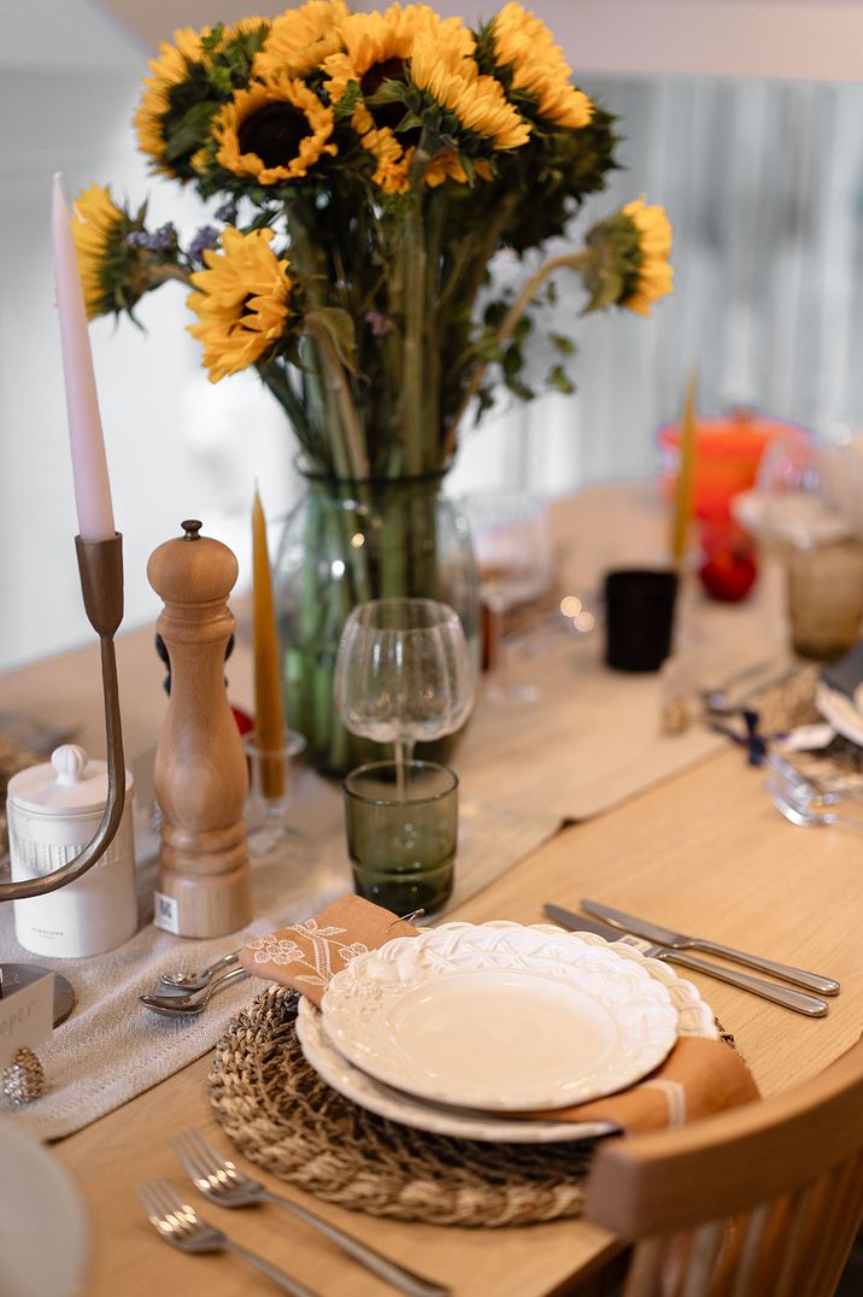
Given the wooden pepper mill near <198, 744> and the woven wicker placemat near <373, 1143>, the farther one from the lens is the wooden pepper mill.
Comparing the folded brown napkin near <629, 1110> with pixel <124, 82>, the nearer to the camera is the folded brown napkin near <629, 1110>.
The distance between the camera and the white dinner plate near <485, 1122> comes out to 132 centimeters.
